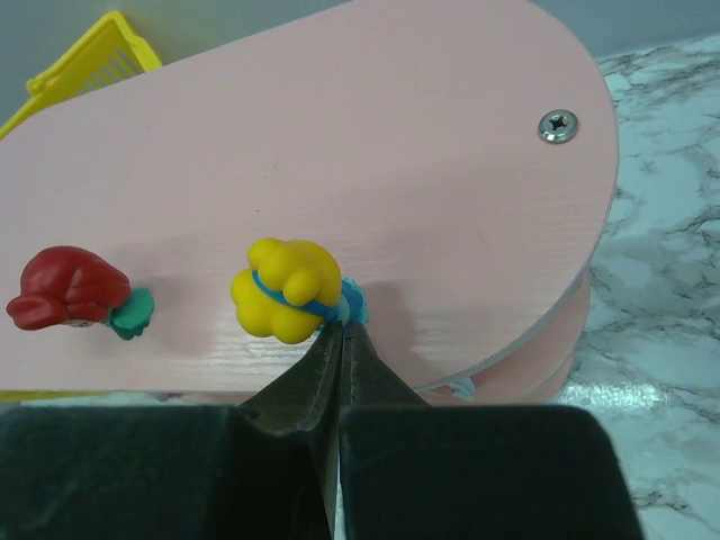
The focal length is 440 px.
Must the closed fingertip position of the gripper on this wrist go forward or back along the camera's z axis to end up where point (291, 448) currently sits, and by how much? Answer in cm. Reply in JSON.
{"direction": "back", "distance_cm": 10.4}

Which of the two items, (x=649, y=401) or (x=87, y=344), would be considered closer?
(x=87, y=344)

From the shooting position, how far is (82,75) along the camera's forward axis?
586 millimetres

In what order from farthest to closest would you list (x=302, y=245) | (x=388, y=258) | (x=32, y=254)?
1. (x=32, y=254)
2. (x=388, y=258)
3. (x=302, y=245)

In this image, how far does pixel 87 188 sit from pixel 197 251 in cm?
9.9

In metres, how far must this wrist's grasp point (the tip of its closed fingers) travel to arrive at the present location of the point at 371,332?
0.013

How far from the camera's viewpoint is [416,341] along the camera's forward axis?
0.151 metres

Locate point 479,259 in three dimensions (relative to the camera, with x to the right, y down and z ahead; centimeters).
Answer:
(4.0, -0.4, 15.0)

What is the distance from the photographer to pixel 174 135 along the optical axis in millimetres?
231

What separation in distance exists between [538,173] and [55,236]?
251mm

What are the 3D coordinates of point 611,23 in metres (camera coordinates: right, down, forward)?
(0.291, -0.292, 0.511)

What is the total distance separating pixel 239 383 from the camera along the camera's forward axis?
0.174 m

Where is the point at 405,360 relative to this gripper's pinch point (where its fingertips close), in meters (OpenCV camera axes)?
(0.021, 0.010, 0.002)

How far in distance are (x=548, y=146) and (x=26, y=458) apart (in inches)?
6.28

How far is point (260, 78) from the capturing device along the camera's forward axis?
0.218 metres

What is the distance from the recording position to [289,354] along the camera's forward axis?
0.169 metres

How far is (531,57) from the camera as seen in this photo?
0.538 ft

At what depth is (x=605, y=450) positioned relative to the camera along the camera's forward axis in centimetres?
3.2

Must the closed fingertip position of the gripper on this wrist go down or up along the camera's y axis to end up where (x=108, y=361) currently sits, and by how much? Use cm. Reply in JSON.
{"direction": "down", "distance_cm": 2.2}

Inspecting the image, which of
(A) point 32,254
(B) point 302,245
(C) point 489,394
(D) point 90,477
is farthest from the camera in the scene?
(C) point 489,394

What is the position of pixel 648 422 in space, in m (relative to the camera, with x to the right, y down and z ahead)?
(0.268, 0.141, 0.411)

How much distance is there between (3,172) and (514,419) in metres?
0.361

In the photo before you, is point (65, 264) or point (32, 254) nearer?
point (65, 264)

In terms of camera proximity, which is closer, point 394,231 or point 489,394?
point 394,231

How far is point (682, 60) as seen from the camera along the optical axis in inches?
19.93

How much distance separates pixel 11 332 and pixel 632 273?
52.0cm
